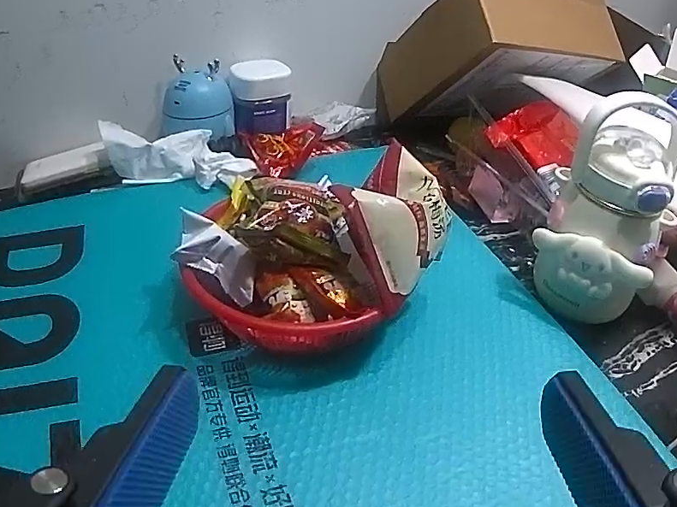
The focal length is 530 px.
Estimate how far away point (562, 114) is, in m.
0.568
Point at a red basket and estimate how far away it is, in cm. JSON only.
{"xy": [279, 336], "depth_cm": 32.6}
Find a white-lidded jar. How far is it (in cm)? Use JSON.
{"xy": [260, 85], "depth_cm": 58.1}
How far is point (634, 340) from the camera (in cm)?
41.9
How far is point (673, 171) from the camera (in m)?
0.372
